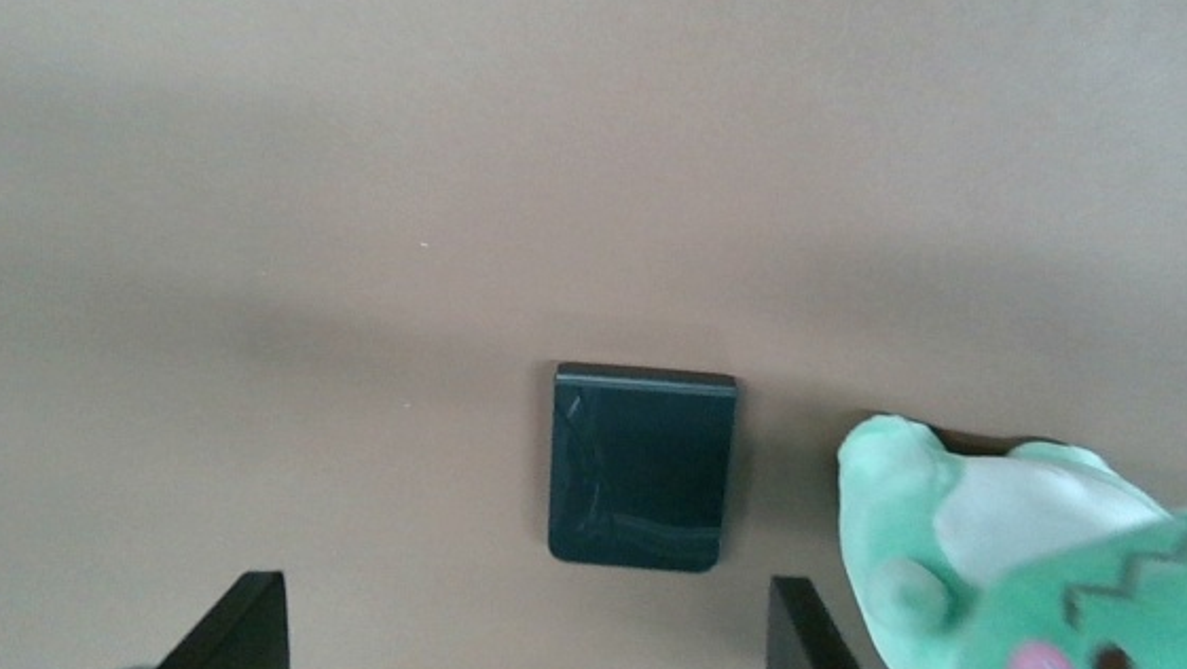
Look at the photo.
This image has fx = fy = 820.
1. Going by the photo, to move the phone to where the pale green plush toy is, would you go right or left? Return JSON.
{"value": "right"}
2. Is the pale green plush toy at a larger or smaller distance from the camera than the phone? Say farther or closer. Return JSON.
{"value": "closer"}
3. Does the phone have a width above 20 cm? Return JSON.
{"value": false}
